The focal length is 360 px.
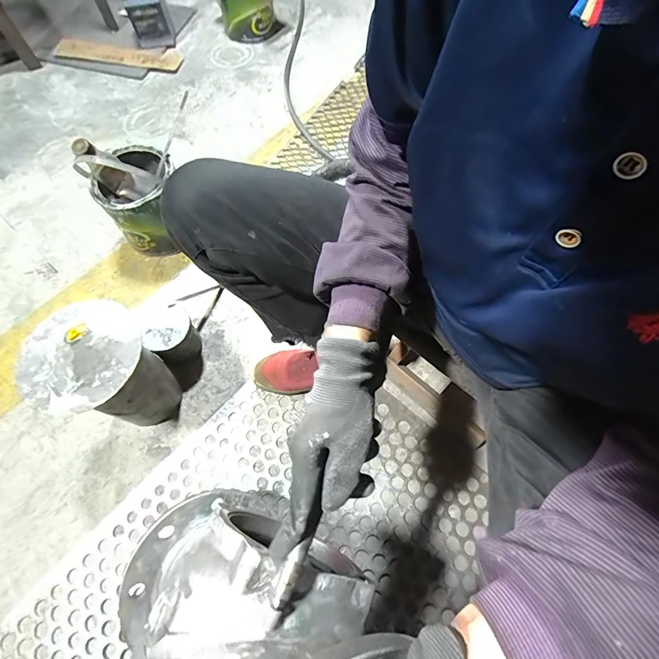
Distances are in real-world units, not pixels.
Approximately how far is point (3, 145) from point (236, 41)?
667 mm

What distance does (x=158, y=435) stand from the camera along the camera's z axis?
0.630 m

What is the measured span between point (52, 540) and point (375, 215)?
0.686 meters

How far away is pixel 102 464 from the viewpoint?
24.00 inches

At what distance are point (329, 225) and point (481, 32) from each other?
0.256 meters

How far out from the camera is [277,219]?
0.386 m

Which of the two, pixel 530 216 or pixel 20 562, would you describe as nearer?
pixel 530 216

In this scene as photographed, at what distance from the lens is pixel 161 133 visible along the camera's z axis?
3.031 ft

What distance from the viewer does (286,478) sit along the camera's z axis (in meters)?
0.600

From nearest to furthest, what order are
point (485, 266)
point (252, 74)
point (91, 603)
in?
1. point (485, 266)
2. point (91, 603)
3. point (252, 74)

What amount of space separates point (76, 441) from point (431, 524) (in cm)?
61.0

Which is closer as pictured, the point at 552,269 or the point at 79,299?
the point at 552,269

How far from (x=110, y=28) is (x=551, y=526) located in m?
1.379

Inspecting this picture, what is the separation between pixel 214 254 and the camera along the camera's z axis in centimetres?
38.1

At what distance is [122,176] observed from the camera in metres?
0.698

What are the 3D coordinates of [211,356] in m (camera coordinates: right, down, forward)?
(-0.227, 0.051, 0.691)

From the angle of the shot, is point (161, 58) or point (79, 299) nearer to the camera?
point (79, 299)

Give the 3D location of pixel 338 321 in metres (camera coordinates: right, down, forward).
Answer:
(0.008, -0.007, 0.311)

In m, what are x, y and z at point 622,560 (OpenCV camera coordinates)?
(0.137, 0.108, 0.168)

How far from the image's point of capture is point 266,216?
0.383 m

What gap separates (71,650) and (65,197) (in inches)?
33.73

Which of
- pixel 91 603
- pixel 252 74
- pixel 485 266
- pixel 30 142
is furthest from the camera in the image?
pixel 252 74

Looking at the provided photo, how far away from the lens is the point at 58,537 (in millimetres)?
566
